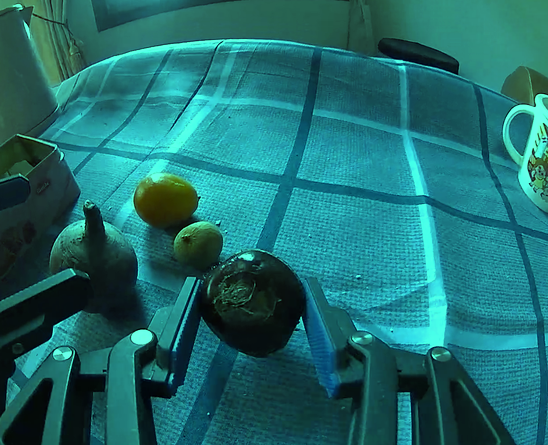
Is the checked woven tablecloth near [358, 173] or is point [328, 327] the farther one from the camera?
checked woven tablecloth near [358, 173]

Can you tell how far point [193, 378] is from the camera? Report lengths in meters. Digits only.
0.110

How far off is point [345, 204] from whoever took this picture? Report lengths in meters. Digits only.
0.187

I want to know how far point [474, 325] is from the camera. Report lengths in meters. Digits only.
0.121

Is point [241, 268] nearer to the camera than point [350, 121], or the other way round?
point [241, 268]

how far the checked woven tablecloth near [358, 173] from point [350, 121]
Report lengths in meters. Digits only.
0.080

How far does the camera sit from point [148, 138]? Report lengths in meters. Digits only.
0.252

